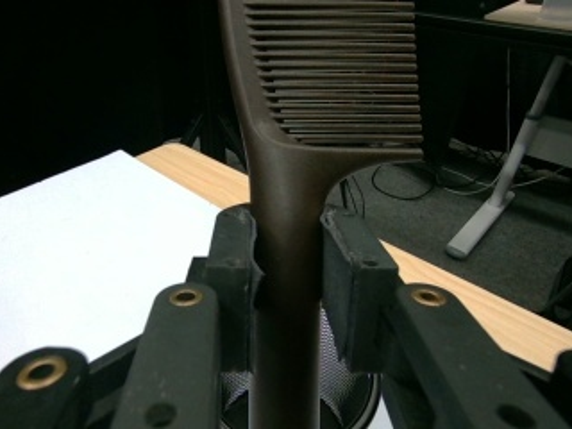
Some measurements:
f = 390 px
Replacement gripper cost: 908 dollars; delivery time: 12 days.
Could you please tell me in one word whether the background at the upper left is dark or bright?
Dark

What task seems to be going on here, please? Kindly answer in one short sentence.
A gripper is holding a comb above a mesh container.

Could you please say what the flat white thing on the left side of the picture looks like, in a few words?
A plain white sheet or board

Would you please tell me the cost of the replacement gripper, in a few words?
908 dollars

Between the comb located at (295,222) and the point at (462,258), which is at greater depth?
point at (462,258)

